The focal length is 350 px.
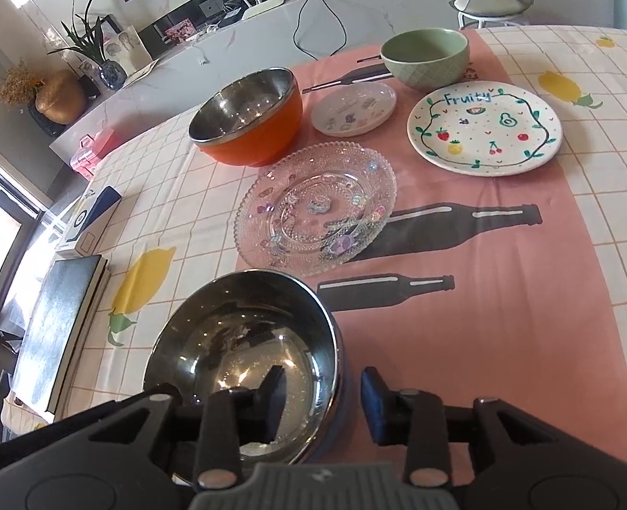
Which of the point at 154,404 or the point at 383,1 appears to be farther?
the point at 383,1

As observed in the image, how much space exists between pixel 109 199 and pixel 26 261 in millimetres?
2030

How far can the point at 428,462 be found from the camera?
0.187ft

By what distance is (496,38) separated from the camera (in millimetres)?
378

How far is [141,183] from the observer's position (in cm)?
49.8

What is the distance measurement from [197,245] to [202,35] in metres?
1.496

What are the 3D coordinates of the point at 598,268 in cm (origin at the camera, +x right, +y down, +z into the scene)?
(19.4, 0.4, 18.9)

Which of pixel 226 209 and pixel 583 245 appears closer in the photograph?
pixel 583 245

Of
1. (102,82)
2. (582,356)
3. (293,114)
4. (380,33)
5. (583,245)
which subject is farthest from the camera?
(102,82)

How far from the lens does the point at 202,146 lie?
1.107 feet

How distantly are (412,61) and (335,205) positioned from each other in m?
0.212

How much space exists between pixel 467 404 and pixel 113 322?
1.157 ft

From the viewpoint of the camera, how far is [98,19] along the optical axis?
130.9 cm

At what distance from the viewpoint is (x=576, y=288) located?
0.623 feet

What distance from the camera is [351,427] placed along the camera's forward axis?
0.197 m

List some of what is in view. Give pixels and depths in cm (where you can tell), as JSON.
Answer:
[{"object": "green bowl", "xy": [424, 56]}, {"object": "clear glass plate", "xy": [316, 210]}, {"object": "small white plate", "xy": [354, 109], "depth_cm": 37.8}, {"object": "black book", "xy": [61, 321], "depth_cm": 35.7}]

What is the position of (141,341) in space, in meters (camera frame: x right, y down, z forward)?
(-0.168, 0.081, 0.314)

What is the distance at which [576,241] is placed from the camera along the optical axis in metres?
0.205
